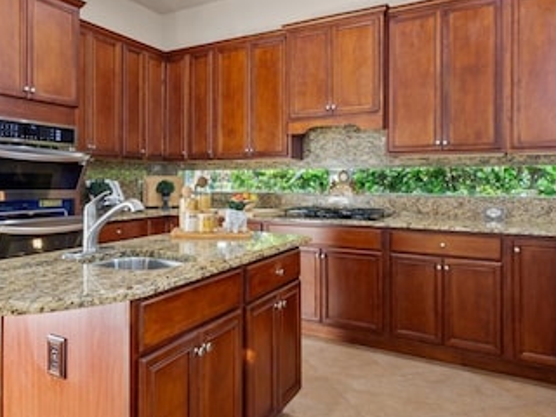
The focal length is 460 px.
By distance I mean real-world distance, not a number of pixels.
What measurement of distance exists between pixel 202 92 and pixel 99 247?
2801 millimetres

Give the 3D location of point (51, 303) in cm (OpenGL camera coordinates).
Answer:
(-62, -25, -121)

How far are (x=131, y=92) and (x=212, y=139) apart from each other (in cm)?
91

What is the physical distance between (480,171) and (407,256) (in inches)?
38.9

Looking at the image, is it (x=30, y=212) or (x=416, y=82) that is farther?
(x=416, y=82)

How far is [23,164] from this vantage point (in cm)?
283

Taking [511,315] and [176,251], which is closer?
[176,251]

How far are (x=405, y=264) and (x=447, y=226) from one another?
1.29 feet

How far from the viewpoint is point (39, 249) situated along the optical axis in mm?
2905

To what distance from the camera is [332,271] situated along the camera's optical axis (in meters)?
3.67

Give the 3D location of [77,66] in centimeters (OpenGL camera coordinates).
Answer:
(-154, 109, -327)

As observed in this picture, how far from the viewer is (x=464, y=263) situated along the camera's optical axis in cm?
325

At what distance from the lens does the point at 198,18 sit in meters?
4.80

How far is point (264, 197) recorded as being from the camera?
15.3ft

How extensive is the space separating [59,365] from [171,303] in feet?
1.28

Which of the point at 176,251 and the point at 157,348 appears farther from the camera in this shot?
the point at 176,251

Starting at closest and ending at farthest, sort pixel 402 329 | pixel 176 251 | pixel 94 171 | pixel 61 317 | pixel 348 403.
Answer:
pixel 61 317 < pixel 176 251 < pixel 348 403 < pixel 402 329 < pixel 94 171

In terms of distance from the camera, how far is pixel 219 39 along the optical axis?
4.68m

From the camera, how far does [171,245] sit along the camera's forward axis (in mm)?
2138

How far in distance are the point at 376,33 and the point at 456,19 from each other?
573 millimetres

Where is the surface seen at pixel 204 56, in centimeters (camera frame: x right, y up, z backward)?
(-76, 154, -442)

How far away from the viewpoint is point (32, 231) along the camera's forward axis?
2.82m

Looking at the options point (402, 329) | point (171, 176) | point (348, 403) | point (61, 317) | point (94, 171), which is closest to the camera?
point (61, 317)
